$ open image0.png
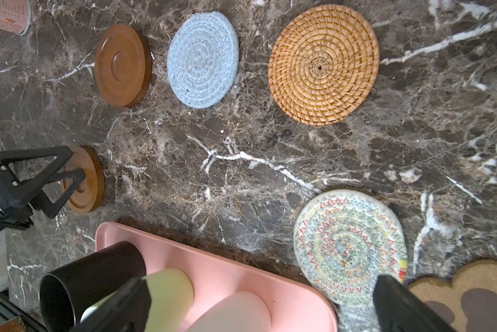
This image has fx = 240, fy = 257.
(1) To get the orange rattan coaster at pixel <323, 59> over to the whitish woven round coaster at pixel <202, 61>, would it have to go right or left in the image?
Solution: left
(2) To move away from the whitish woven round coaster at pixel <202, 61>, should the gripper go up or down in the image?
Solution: down
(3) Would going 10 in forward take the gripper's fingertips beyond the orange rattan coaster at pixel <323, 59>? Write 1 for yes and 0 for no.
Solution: 1
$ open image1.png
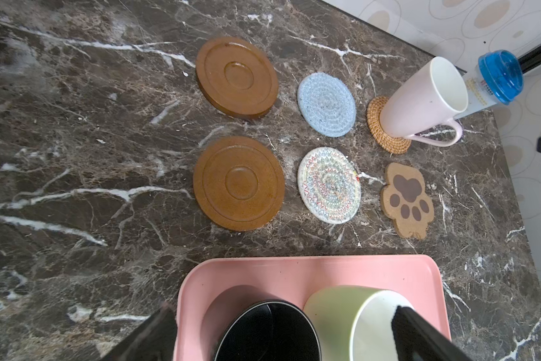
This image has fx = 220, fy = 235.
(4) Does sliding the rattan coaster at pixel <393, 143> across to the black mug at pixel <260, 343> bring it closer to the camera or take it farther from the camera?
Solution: closer
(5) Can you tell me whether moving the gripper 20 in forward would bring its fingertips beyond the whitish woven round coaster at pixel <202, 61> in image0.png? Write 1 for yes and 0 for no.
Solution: 1
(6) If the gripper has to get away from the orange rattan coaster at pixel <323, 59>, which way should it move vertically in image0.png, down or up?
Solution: down
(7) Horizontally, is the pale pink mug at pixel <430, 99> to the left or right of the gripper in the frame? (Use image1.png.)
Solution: right
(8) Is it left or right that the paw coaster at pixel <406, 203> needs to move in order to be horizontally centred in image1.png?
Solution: left
